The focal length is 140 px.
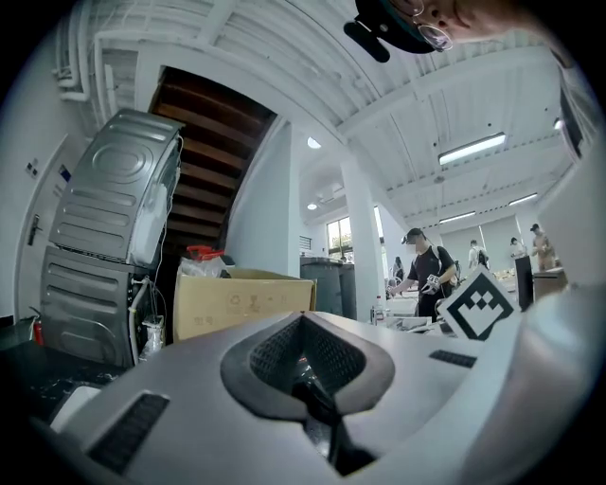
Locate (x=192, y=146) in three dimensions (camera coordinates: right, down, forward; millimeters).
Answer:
(-1194, -1049, 1152)

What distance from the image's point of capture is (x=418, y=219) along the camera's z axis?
382.5 cm

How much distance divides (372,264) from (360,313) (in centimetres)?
50.6

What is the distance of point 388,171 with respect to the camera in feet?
7.432

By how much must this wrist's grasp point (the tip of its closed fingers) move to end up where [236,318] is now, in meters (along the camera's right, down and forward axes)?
(-0.223, 0.193, 0.298)

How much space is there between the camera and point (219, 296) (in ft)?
1.269

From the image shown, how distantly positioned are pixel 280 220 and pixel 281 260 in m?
0.296

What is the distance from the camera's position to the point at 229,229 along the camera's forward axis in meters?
2.304

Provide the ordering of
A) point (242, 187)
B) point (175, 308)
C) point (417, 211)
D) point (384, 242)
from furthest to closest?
1. point (384, 242)
2. point (417, 211)
3. point (242, 187)
4. point (175, 308)

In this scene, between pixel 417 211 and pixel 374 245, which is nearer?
pixel 374 245

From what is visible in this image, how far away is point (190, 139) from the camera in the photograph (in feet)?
3.712

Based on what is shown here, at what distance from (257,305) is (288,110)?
1.661 m

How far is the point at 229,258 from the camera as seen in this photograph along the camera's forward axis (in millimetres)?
1395

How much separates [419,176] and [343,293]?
280.5cm

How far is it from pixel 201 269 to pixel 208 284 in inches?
9.27

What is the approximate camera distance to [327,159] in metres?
3.809

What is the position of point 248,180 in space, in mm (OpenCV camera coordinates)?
(-819, -943, 1990)

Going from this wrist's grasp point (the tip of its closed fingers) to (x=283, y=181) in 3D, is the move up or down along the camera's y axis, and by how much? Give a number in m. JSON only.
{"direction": "up", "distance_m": 0.558}

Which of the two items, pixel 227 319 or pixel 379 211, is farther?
pixel 379 211

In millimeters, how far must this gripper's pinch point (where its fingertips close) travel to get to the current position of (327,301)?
1183

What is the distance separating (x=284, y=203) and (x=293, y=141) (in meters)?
0.683

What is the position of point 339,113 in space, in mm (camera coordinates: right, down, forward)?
(439, -1555, 1343)

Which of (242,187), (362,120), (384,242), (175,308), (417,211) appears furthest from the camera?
(384,242)

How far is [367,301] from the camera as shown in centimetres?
127.2

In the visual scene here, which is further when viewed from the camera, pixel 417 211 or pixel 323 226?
pixel 323 226

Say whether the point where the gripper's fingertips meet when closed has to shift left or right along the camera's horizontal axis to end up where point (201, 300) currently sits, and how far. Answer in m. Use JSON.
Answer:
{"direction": "left", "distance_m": 0.307}

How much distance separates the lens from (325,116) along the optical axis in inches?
54.55
